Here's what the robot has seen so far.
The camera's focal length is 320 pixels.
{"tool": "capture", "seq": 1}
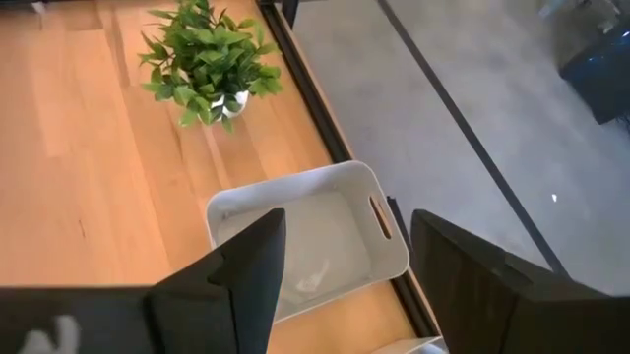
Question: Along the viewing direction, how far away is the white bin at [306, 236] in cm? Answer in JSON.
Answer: {"result_cm": 40.3}

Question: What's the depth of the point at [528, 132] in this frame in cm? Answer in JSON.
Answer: {"result_cm": 186.2}

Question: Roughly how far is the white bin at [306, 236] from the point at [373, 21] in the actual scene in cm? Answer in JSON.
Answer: {"result_cm": 187.1}

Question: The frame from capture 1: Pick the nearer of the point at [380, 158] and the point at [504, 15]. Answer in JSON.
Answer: {"result": "point at [380, 158]"}

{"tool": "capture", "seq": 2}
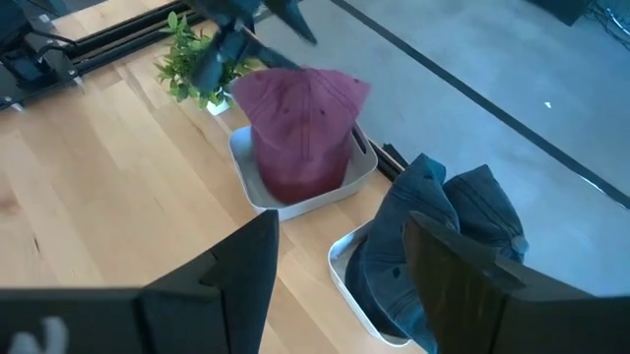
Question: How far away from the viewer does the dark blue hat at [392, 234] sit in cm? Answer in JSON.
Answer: {"result_cm": 33.9}

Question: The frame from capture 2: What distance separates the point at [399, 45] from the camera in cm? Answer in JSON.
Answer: {"result_cm": 195.7}

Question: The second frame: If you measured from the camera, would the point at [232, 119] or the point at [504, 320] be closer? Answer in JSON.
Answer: {"result": "point at [504, 320]"}

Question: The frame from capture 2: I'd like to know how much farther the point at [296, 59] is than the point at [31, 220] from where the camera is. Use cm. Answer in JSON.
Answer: {"result_cm": 138.8}

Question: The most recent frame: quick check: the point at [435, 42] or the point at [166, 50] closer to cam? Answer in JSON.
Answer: {"result": "point at [166, 50]"}

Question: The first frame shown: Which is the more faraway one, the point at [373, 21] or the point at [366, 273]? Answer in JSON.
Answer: {"result": "point at [373, 21]"}

